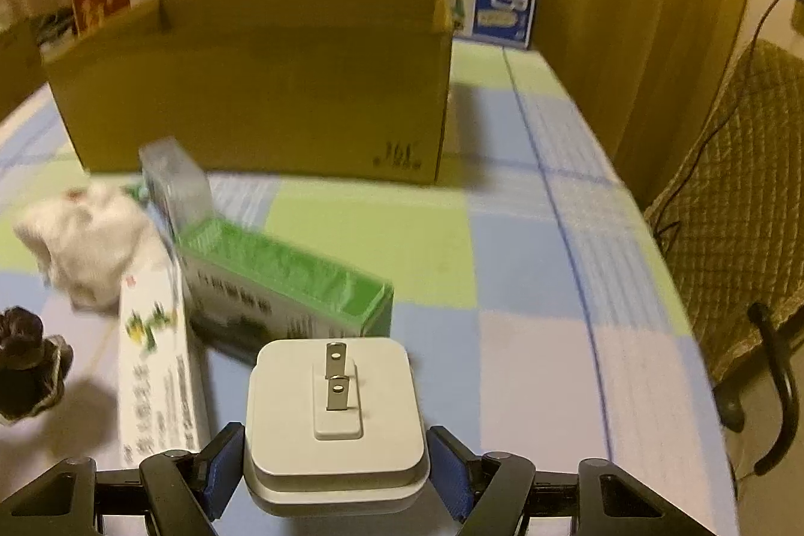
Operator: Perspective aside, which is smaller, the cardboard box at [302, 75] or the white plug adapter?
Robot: The white plug adapter
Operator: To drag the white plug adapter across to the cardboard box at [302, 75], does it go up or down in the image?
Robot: Up
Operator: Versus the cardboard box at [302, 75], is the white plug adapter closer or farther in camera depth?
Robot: Closer
